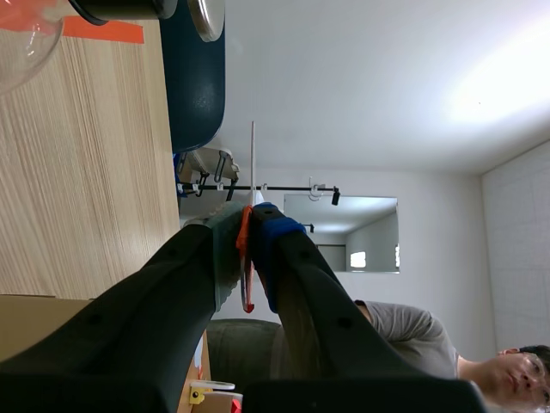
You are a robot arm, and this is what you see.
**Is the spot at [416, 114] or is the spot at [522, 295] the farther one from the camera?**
The spot at [522, 295].

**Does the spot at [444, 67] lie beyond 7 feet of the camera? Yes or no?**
No.

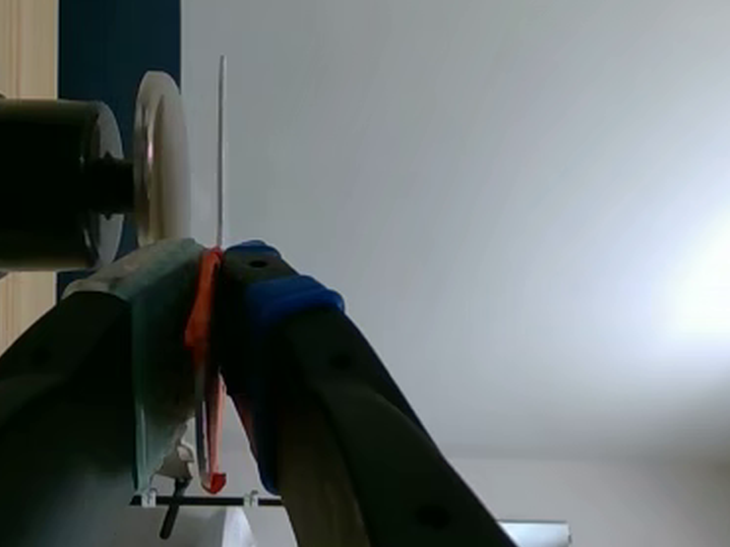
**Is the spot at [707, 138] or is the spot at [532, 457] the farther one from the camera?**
The spot at [532, 457].

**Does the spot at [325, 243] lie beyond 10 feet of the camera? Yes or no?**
No.

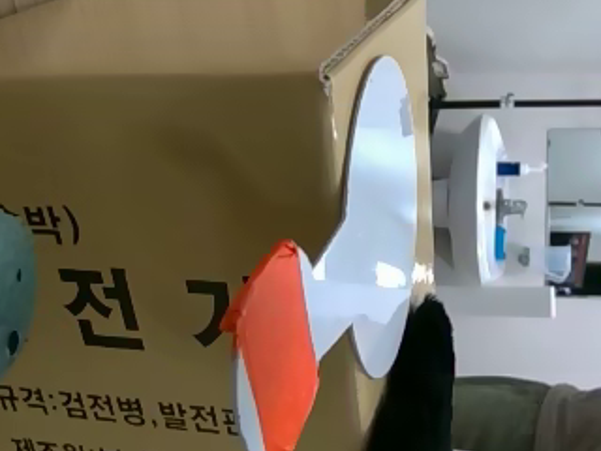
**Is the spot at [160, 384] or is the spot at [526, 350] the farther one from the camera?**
The spot at [526, 350].

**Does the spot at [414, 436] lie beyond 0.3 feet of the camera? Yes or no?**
Yes.

